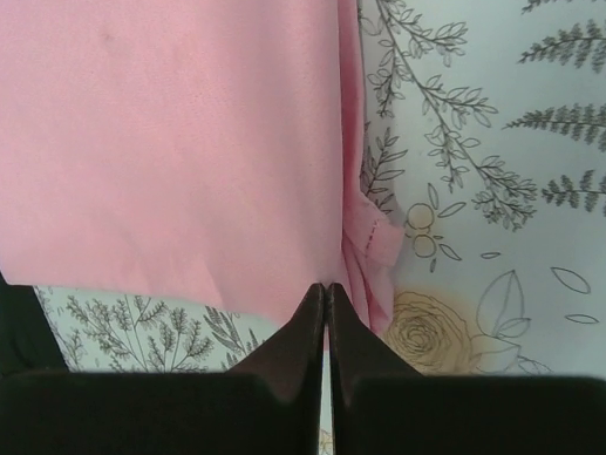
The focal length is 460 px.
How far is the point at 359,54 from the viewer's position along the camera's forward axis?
0.142 m

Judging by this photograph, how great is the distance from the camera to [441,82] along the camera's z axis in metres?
0.135

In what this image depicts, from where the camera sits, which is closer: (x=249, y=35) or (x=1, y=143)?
(x=249, y=35)

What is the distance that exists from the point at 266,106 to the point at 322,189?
0.111 ft

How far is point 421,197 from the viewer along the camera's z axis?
149mm

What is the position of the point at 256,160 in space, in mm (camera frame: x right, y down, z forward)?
(-17, -24, 167)

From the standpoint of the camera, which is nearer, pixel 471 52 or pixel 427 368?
pixel 471 52

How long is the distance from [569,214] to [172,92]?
0.463 ft

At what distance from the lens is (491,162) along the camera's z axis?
13.5 centimetres

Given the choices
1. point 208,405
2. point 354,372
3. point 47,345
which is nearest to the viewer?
point 208,405

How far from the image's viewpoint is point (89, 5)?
0.577 ft

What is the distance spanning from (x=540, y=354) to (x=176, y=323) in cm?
16.5

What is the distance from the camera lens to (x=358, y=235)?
6.28 inches

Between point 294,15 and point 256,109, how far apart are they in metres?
0.034

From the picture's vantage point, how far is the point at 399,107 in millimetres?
143

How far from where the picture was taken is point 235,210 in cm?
18.0

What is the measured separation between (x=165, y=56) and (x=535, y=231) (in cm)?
14.0

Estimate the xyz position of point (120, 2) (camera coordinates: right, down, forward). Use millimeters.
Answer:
(-66, -81, 170)

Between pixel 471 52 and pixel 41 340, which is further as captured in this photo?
pixel 41 340

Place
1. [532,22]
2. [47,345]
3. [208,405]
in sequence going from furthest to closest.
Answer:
[47,345]
[532,22]
[208,405]

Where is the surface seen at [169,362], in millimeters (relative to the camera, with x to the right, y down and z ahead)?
(-70, 71, 245)

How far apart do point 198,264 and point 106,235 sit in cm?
5.1

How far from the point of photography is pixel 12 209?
23.4 cm
